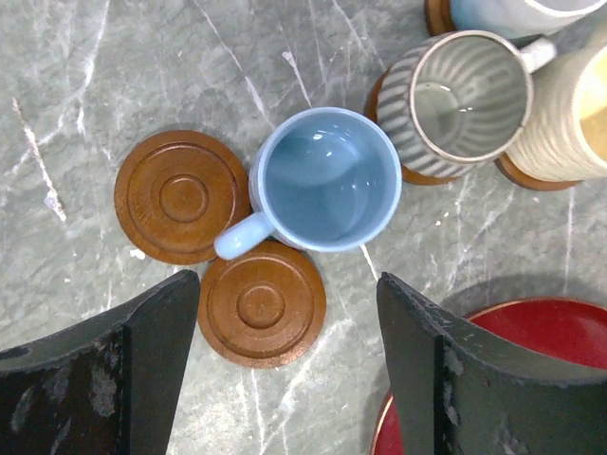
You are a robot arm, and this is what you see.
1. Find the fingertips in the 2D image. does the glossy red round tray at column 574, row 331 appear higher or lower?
Lower
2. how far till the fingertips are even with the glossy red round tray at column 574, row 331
Around 8.6 cm
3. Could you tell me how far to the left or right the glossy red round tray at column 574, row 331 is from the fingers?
25.6 cm right
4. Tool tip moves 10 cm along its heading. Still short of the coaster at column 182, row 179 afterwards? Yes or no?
Yes
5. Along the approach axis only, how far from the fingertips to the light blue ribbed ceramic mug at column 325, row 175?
Around 17.1 cm
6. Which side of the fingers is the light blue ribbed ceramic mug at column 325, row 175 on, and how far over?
2.3 cm right
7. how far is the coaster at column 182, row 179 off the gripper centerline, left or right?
9.4 cm left
